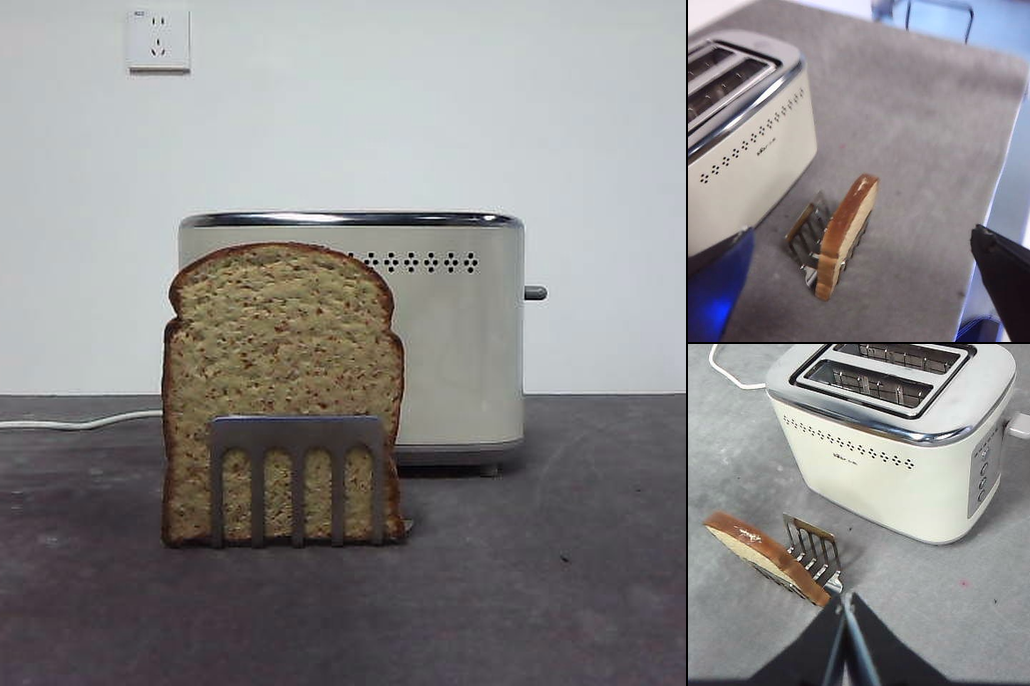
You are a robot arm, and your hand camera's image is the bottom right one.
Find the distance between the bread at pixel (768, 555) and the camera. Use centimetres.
34.8 cm

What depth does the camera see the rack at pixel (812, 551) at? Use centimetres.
50.8 cm

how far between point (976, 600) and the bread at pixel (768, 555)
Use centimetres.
23.3 cm

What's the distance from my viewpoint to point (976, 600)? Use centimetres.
43.5 cm

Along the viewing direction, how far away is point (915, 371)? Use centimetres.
39.3 cm

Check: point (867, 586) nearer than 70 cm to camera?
Yes

